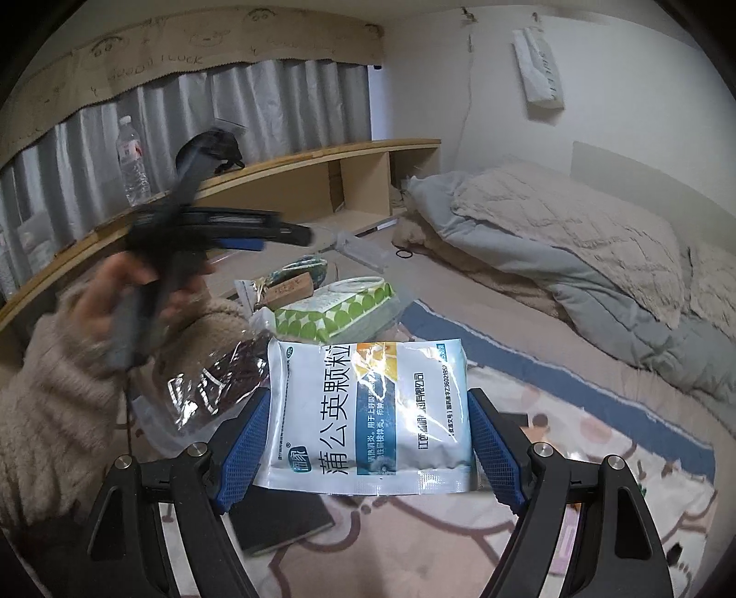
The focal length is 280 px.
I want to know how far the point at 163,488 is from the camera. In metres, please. It's 0.053 metres away.
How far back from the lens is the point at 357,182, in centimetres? About 101.4 centimetres.
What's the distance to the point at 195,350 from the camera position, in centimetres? I'd estimate 26.0 centimetres.
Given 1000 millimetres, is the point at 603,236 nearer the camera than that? yes
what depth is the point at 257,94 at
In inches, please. Around 27.6 inches.
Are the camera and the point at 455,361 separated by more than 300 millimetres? no
